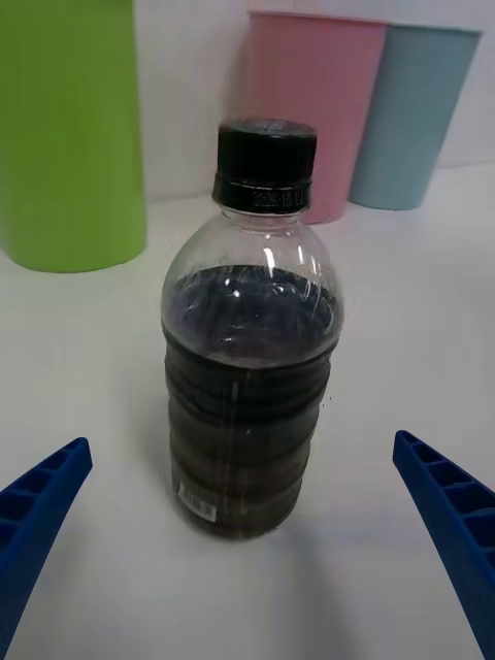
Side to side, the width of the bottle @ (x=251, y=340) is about 6.3 cm.
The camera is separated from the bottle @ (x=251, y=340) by 12.8 cm.
